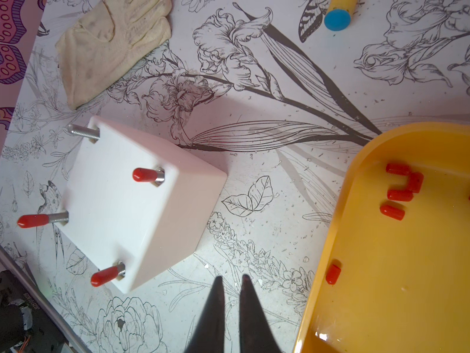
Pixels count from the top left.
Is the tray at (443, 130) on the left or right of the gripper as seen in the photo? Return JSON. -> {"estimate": "right"}
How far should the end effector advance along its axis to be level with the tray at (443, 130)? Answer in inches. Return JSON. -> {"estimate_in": 2.8}
